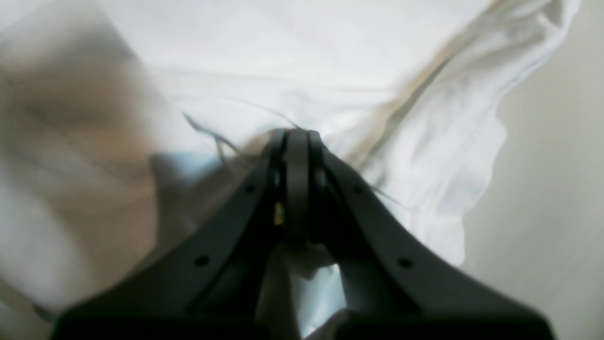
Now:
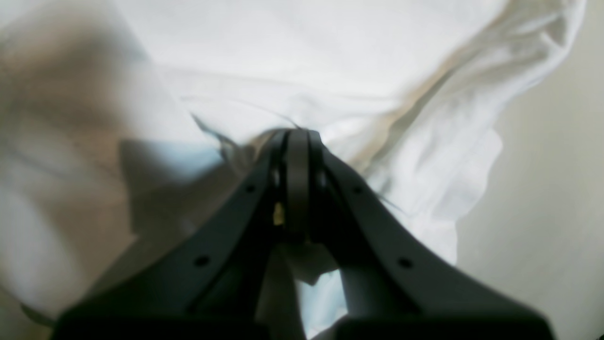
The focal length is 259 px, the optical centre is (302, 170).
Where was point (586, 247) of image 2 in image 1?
[602, 232]
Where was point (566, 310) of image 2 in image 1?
[585, 300]
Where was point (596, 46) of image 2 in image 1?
[592, 19]
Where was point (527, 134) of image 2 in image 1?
[524, 115]
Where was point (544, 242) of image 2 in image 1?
[554, 228]
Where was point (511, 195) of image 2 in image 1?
[513, 180]
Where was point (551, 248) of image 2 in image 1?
[562, 235]
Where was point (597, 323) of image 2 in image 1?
out of view
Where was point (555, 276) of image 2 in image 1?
[569, 264]
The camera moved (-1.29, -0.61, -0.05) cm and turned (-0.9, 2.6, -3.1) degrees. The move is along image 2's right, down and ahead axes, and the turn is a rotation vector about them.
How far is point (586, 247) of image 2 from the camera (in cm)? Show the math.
Match in image 1: (602, 232)
Lens distortion: too large to triangulate
Depth ≈ 21.7 cm
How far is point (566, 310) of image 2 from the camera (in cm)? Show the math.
Match in image 1: (585, 300)
Lens distortion: too large to triangulate
Depth ≈ 23.3 cm
